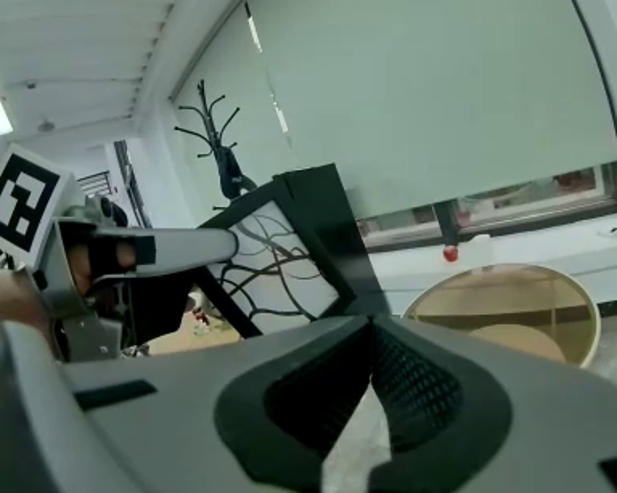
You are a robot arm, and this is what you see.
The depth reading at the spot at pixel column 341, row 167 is one hundred thirty-eight centimetres.
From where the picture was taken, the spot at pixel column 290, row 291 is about twenty-five centimetres away.
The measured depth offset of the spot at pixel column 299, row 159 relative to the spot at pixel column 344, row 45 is fifty-six centimetres.
